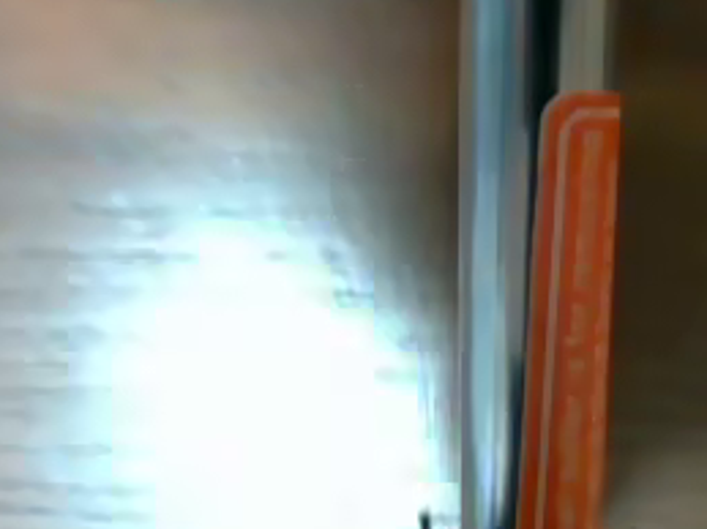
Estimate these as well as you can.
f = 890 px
Measured from the camera, the farther of the spot at (631, 391) and the orange label at (571, 347) is the spot at (631, 391).
Depth comparison of the spot at (85, 64) and the spot at (590, 353): the farther is the spot at (85, 64).
The spot at (342, 159) sits 10 centimeters from the camera.
The Euclidean distance from the spot at (651, 91) to the orange label at (571, 347) measures 4 centimeters.
The camera is separated from the spot at (651, 91) by 9 centimeters.
The distance from the camera to the spot at (25, 134) comes out to 10 centimeters.
